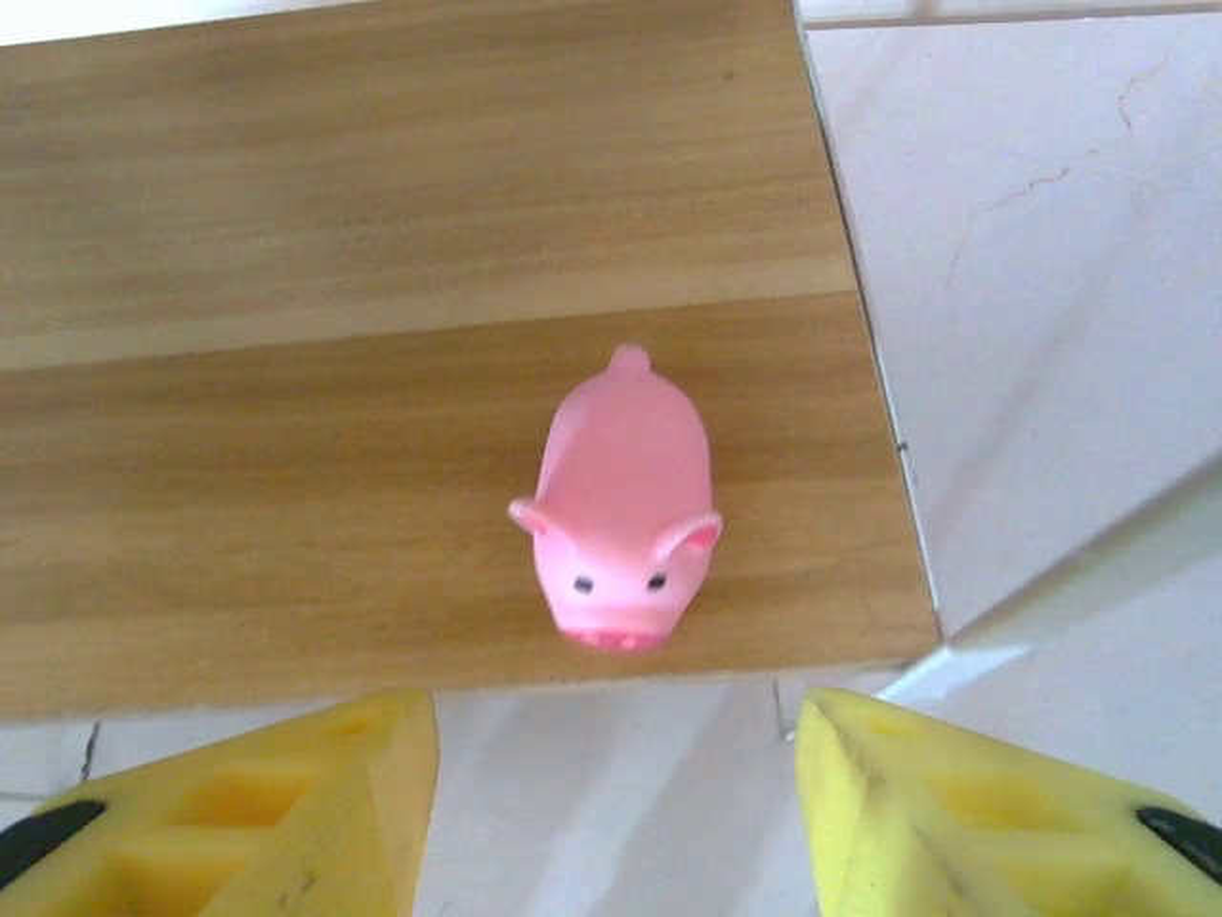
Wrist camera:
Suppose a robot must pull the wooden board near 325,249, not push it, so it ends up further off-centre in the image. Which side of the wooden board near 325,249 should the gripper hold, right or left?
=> Left
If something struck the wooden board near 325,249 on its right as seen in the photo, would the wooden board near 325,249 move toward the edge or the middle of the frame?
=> The edge
